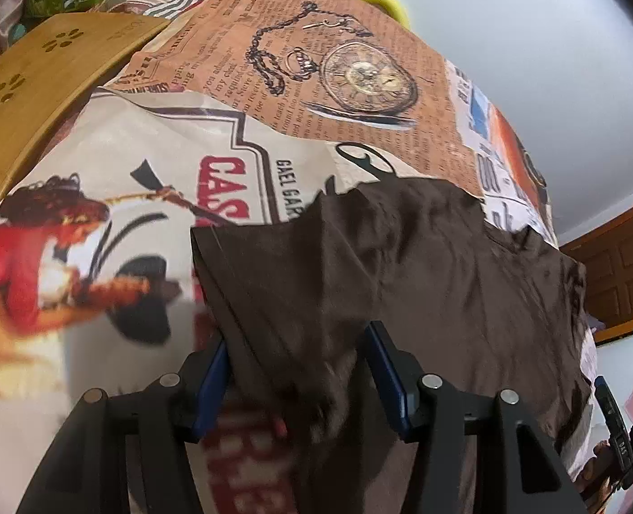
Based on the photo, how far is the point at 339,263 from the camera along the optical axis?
6.00 inches

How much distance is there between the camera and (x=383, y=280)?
0.152 metres

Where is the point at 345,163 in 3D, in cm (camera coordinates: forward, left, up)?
(22.7, -2.5, 8.0)

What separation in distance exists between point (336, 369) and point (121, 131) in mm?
219

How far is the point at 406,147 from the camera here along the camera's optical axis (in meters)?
0.269

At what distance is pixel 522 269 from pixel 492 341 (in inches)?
4.77

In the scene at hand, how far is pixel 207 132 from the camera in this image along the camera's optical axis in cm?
20.4

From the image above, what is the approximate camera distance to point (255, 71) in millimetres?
237

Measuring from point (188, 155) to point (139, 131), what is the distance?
0.156 feet

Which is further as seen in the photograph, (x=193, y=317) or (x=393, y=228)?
(x=393, y=228)

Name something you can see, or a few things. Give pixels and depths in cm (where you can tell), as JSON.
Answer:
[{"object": "dark brown T-shirt", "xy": [436, 283], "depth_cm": 15.8}, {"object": "wooden lap board", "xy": [30, 85]}]

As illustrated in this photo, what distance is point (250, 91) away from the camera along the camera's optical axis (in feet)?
0.754

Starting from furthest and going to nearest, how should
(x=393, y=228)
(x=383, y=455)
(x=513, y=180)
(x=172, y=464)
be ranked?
1. (x=513, y=180)
2. (x=393, y=228)
3. (x=383, y=455)
4. (x=172, y=464)

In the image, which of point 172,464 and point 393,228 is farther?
point 393,228

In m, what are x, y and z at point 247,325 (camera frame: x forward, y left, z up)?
(0.115, 0.030, -0.030)

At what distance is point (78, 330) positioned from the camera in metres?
0.082

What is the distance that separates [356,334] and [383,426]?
0.046 metres

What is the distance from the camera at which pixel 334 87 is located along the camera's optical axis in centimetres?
28.4
